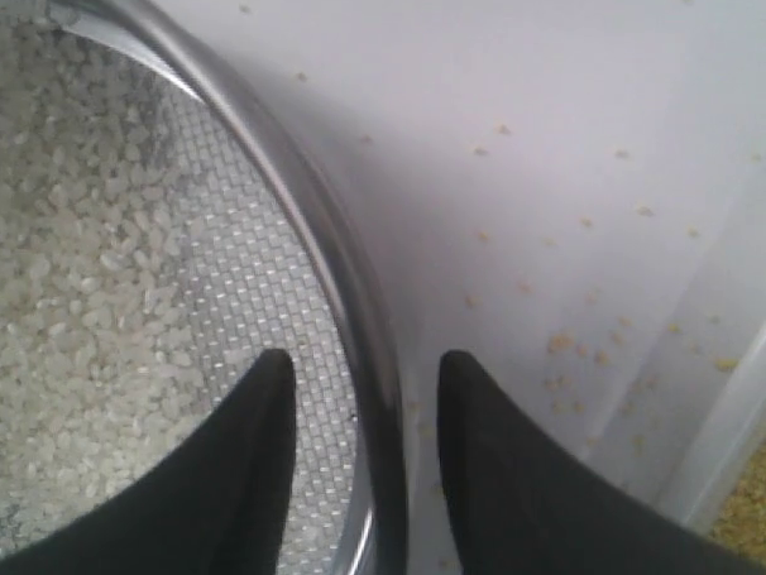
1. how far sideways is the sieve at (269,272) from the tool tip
Left: 1.9 cm.
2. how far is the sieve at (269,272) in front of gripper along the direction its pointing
2.6 cm.
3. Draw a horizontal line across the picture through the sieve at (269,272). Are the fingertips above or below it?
Below.
